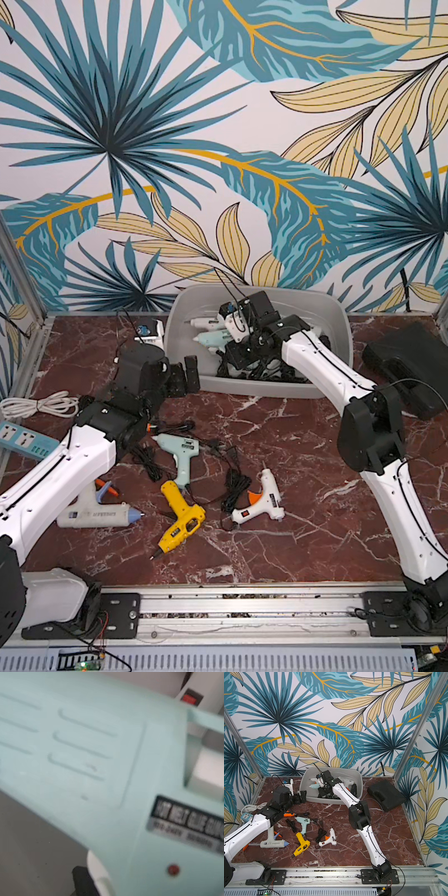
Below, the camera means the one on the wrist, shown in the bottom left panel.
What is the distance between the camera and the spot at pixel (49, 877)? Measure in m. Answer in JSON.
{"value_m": 0.17}

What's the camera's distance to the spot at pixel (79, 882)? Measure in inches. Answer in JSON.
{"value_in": 6}

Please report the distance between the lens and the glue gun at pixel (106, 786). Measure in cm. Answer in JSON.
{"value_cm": 7}

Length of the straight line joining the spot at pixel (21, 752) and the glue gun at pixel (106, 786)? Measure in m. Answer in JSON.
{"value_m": 0.02}

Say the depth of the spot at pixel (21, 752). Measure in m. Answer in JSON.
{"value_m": 0.07}

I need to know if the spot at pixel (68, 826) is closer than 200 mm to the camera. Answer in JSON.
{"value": true}

